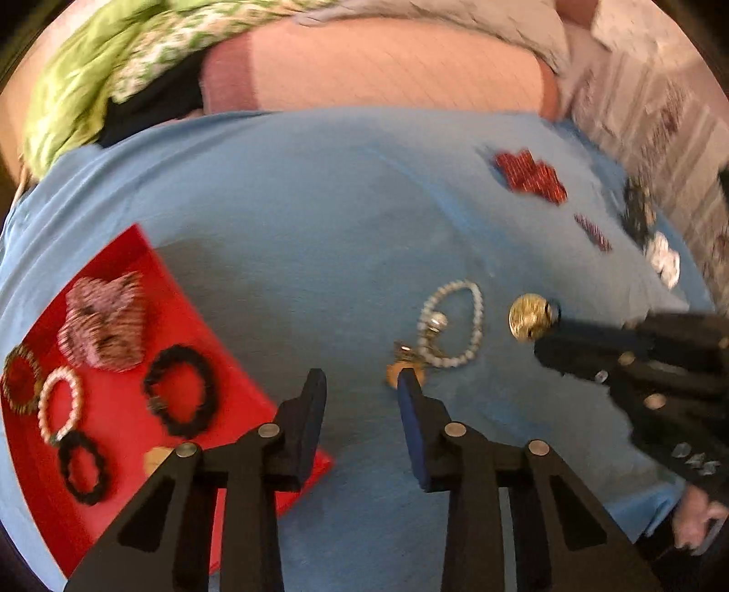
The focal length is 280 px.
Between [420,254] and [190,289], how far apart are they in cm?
17.9

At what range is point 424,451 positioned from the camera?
0.07 m

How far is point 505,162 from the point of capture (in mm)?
276

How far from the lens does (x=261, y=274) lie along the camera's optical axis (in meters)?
0.19

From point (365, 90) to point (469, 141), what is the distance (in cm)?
21.7

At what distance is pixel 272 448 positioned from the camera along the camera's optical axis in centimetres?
7.1

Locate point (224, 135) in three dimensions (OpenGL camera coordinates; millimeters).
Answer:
(-200, 245, -315)

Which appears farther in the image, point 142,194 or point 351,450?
point 142,194

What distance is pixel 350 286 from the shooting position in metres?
0.19

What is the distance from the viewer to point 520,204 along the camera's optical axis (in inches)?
10.32

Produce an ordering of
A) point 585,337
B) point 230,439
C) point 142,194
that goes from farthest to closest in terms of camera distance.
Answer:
1. point 142,194
2. point 230,439
3. point 585,337

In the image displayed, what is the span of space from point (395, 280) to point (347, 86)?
41.2 cm

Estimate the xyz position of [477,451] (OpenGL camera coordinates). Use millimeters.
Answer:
(32, -40, -65)

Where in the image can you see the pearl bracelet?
(456, 324)

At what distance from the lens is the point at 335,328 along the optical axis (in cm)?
17.6

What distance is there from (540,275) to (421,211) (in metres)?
0.12

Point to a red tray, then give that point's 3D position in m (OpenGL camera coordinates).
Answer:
(173, 318), at (-0.134, -0.011, -0.166)

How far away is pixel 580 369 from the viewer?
0.09 m

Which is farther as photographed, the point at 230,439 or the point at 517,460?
the point at 230,439
